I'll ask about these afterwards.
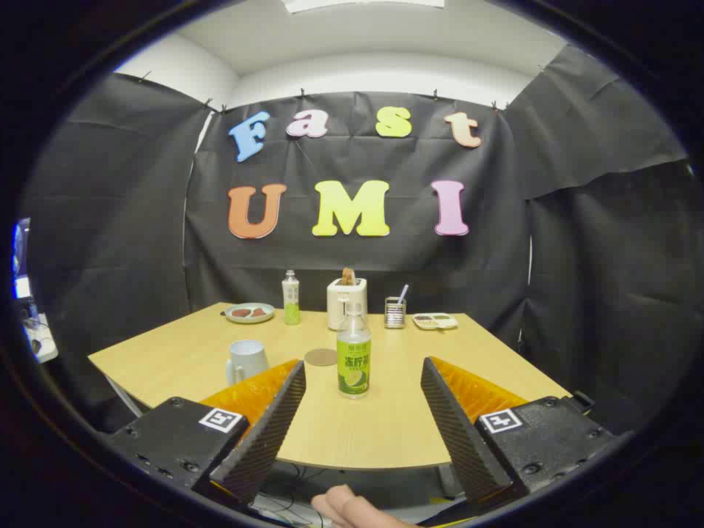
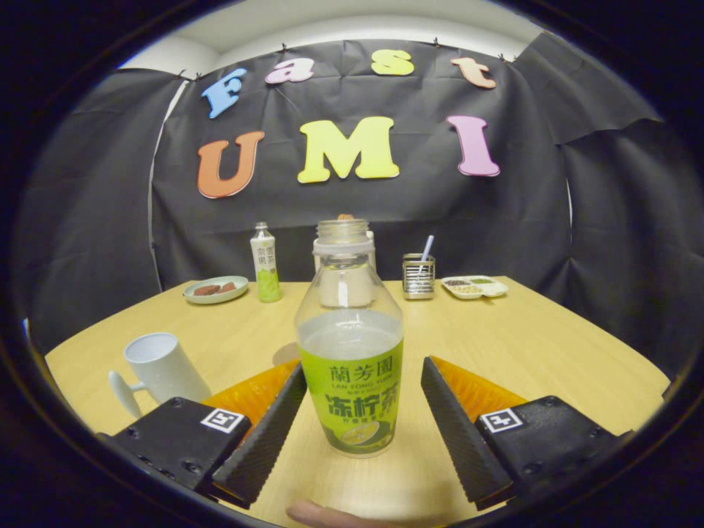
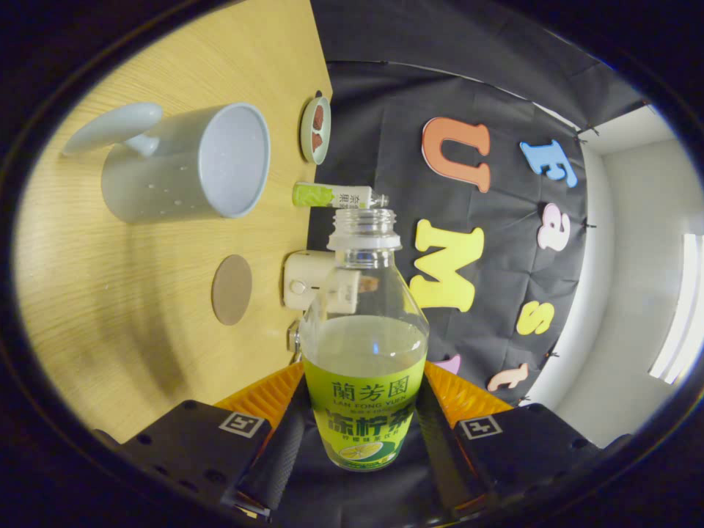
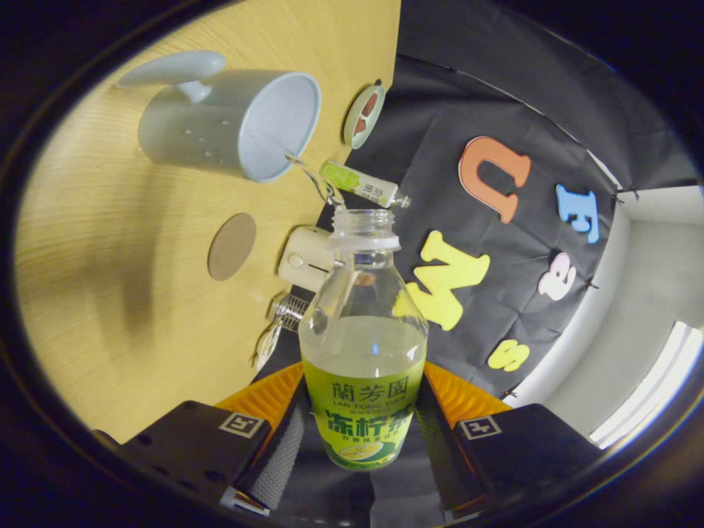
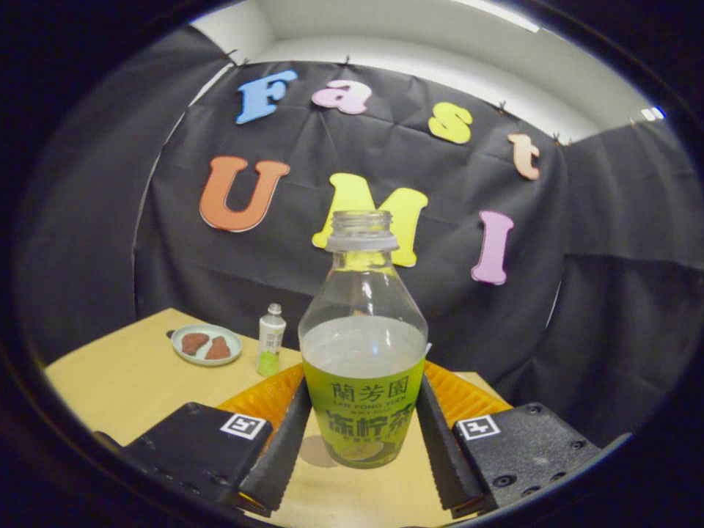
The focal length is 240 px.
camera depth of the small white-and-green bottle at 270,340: 0.495 m.
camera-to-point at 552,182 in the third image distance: 0.739 m.
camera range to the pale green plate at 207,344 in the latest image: 0.541 m.
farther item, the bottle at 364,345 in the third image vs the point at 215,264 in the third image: The point at 215,264 in the third image.
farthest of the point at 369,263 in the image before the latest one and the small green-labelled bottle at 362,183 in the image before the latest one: The small green-labelled bottle at 362,183 in the image before the latest one.
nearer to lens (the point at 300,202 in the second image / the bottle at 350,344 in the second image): The bottle at 350,344 in the second image.
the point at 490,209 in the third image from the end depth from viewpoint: 0.768 m.
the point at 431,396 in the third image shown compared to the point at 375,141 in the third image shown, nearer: The point at 431,396 in the third image shown.
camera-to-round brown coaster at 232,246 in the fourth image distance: 0.335 m.
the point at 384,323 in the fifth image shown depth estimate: 0.093 m.
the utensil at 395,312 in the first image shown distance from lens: 0.783 m.
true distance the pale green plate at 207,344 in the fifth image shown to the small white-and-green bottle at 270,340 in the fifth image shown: 0.240 m.
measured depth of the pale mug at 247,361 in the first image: 0.386 m.
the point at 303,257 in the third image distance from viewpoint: 0.475 m.
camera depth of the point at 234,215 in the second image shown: 0.791 m.
